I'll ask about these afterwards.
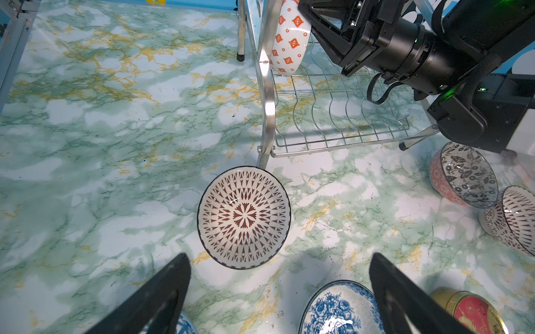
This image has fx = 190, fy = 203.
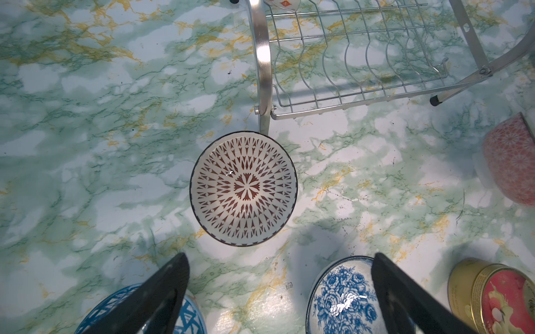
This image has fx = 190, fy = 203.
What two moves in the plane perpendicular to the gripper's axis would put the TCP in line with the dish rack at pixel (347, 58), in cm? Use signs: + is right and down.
(12.4, -8.5)
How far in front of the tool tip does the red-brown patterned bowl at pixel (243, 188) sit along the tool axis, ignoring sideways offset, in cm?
14.1
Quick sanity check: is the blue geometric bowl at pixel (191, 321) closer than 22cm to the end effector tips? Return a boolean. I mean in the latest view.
true
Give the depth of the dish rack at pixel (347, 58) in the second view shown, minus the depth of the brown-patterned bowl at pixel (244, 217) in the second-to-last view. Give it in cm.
5.1
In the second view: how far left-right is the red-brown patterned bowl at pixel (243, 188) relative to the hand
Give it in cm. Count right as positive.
-4.3
